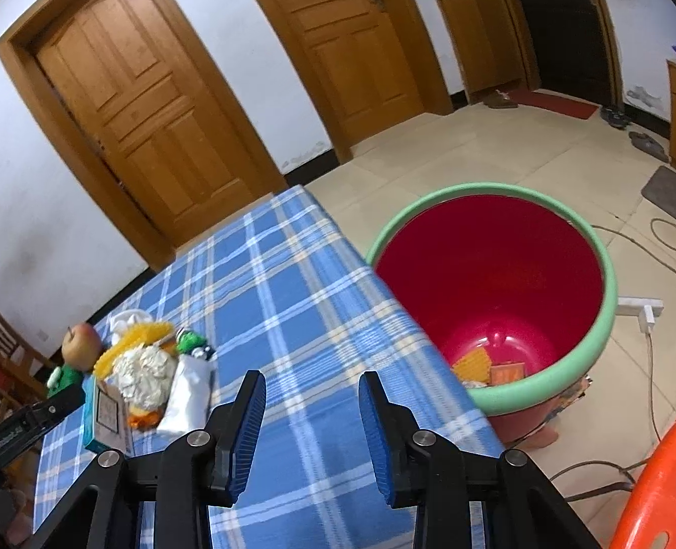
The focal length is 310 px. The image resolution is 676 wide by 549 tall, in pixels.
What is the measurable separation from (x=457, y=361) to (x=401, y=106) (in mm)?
2094

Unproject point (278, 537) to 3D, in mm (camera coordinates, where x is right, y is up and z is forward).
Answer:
(-31, -150, 128)

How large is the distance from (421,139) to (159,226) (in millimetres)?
1787

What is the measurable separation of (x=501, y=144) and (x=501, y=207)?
4.769 feet

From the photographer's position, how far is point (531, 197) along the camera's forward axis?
271 mm

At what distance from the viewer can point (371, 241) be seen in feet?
3.98

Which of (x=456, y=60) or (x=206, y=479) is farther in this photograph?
(x=456, y=60)

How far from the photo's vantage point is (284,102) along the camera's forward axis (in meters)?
1.51

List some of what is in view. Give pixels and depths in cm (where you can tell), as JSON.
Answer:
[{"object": "red bin", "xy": [605, 307]}, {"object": "silver pouch", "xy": [185, 398], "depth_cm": 20.1}]

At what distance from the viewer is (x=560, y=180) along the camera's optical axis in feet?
3.45

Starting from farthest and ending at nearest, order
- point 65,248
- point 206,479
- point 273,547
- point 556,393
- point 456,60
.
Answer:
point 456,60, point 65,248, point 556,393, point 273,547, point 206,479

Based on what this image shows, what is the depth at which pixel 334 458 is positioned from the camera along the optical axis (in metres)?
0.16

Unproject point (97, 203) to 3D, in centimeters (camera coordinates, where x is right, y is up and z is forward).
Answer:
(-133.0, 43.1, 132.1)

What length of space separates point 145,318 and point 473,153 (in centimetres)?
160.7

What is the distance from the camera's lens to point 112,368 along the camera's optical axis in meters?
0.22

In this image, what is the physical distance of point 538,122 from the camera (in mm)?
1465

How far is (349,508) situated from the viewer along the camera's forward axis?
133mm
